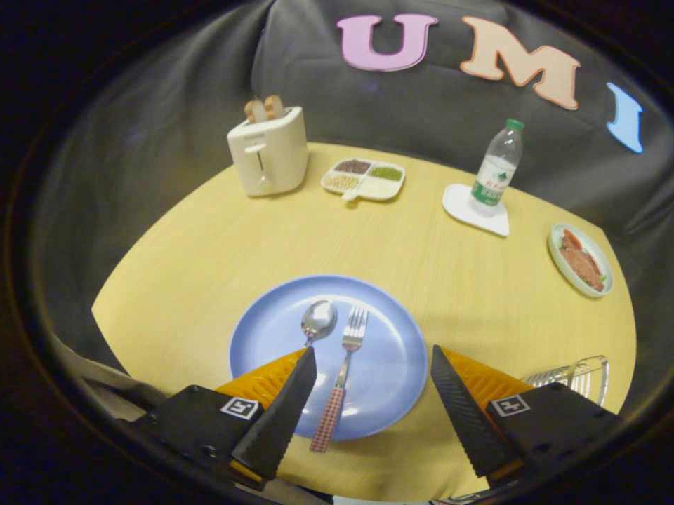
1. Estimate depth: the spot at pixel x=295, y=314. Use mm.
251 millimetres
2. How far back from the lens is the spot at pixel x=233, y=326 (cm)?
25.9 centimetres
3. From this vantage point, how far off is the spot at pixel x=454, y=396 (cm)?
7.9 centimetres
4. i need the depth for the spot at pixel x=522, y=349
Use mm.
189 millimetres
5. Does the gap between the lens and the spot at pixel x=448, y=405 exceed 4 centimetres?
Yep
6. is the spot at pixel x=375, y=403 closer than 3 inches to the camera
Nope
